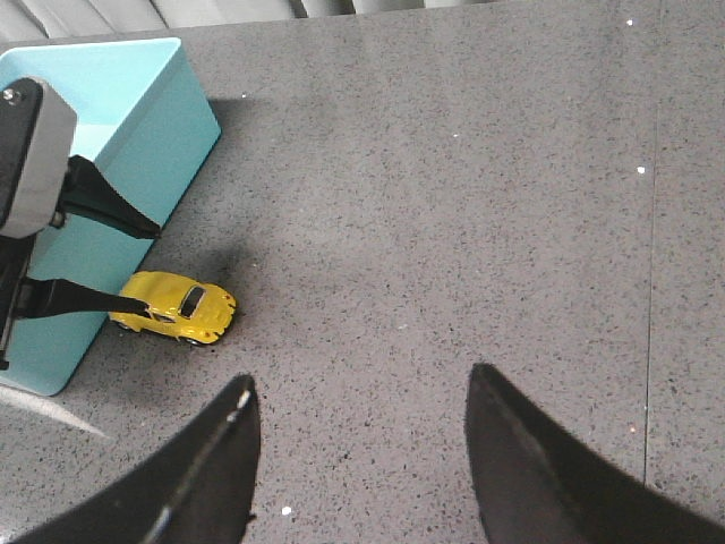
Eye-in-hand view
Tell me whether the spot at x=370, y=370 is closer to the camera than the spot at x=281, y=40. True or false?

true

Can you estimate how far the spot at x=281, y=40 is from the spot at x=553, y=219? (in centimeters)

The vector from the spot at x=553, y=219 to the spot at x=281, y=40 has a length of 41.1 centimetres.

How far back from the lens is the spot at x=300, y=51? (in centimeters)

The picture puts the spot at x=300, y=51 at a depth of 63.4 centimetres.

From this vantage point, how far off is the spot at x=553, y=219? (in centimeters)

The distance from the camera to the spot at x=553, y=219 is 41.0 centimetres.

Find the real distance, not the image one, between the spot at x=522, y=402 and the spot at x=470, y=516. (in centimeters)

The spot at x=522, y=402 and the spot at x=470, y=516 are 24.6 centimetres apart.

